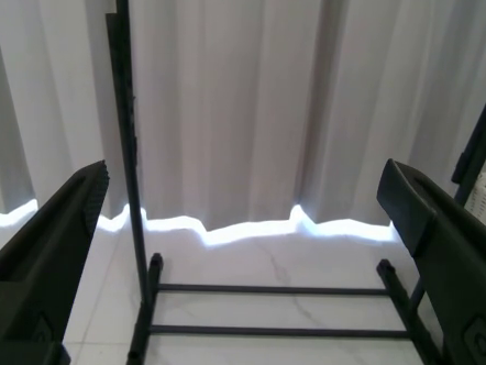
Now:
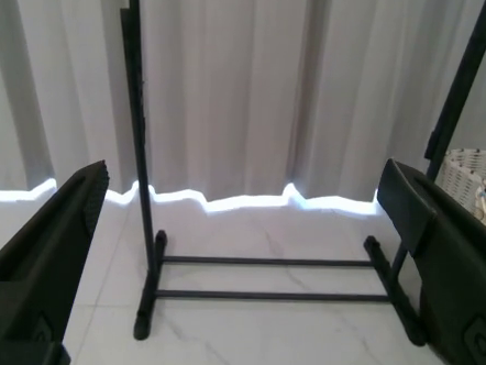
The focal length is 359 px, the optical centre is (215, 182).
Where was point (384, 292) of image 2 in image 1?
[402, 327]
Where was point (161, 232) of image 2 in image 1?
[156, 255]
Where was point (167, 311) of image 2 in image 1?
[162, 349]
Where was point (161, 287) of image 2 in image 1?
[155, 321]
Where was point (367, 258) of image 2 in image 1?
[382, 286]
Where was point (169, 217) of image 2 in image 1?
[165, 238]
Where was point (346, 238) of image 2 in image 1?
[360, 264]
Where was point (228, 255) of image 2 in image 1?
[229, 283]
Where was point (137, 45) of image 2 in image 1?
[126, 57]
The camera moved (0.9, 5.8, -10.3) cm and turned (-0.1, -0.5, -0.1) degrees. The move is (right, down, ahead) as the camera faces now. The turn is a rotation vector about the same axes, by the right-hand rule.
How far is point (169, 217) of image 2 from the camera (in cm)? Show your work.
Match in image 1: (165, 238)
Lens distortion: small
Corrected for the turn = (165, 238) rotated by (0.1, 0.5, 0.1) degrees = (168, 237)
Disparity in y = 237 - 217 = 20 px
Pixels from centre = 237 - 182 = 55 px
Depth = (focal length * move down - pixels from centre * move ahead) / disparity = (359 * 5.8 - 55 * (-10.3)) / 20 = (2082.2 - (-566.5)) / 20 = 2648.7 / 20 = 132.4 cm
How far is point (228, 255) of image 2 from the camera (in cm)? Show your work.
Match in image 1: (229, 283)
Lens distortion: small
Corrected for the turn = (229, 283) rotated by (0.1, 0.5, 0.1) degrees = (232, 282)
Disparity in y = 282 - 255 = 27 px
Pixels from centre = 282 - 182 = 100 px
Depth = (focal length * move down - pixels from centre * move ahead) / disparity = (359 * 5.8 - 100 * (-10.3)) / 27 = (2082.2 - (-1030)) / 27 = 3112.2 / 27 = 115.3 cm
